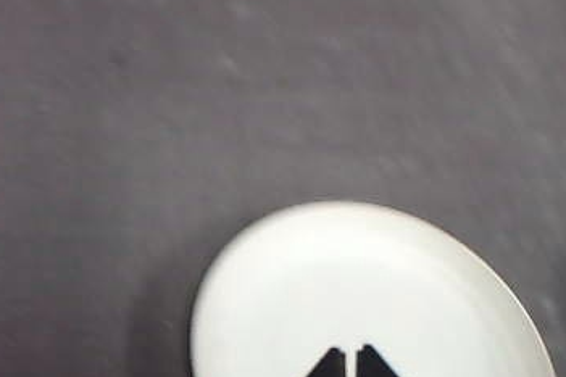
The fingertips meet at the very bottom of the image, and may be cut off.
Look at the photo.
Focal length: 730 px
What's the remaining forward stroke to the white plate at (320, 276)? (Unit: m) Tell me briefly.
Around 0.28 m forward.
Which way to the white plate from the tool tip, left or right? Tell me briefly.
My answer: left.
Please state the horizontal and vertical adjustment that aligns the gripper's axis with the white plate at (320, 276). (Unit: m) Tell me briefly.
You'd move 0.02 m left and 0.13 m down.
